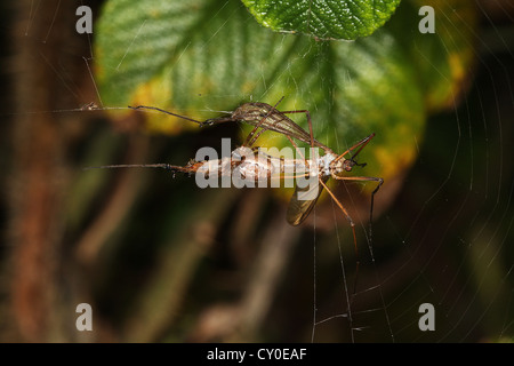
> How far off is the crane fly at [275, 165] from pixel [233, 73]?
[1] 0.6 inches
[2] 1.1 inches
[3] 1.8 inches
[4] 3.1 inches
1
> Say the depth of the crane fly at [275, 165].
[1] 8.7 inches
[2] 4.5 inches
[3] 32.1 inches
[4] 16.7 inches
2
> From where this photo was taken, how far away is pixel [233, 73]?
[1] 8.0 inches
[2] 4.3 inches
2
